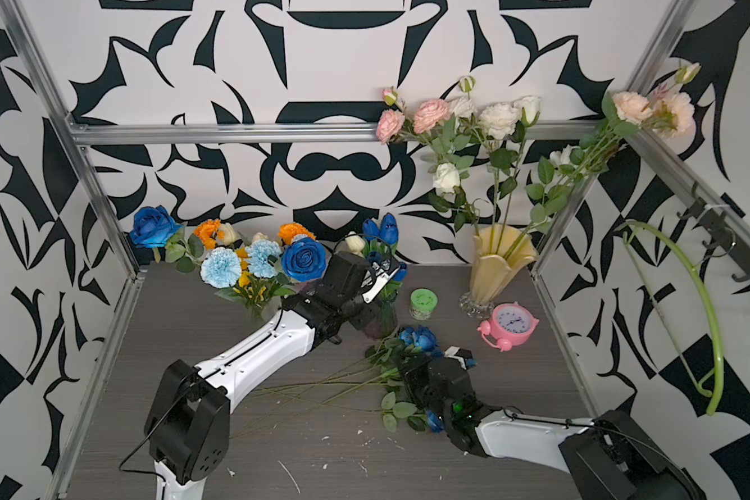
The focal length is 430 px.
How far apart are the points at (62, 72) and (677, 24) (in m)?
1.18
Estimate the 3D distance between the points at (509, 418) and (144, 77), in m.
0.93
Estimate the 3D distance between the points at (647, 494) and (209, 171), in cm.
101.1
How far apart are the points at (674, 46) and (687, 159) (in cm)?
22.8
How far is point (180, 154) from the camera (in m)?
1.00
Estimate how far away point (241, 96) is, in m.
0.91
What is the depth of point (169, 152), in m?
1.00
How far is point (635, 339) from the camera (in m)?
0.90
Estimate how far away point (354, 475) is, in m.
0.86
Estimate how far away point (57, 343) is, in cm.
93.4
